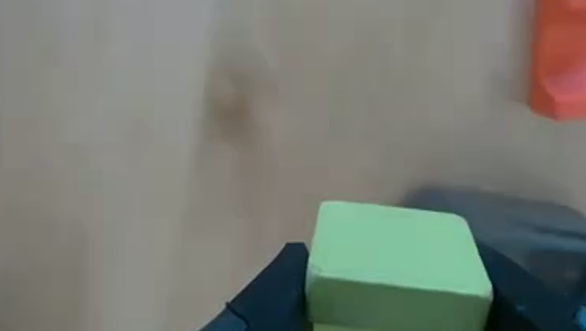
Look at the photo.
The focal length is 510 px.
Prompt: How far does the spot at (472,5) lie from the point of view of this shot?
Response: 0.242 m

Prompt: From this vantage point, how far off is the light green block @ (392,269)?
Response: 0.081 m

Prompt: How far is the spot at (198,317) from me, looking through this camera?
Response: 0.290 m

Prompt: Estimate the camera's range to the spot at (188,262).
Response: 0.279 m

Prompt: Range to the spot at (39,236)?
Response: 0.270 m

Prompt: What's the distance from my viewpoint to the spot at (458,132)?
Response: 0.262 m

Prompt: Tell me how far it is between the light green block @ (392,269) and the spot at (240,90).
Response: 0.183 m

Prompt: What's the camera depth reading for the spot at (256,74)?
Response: 0.249 m

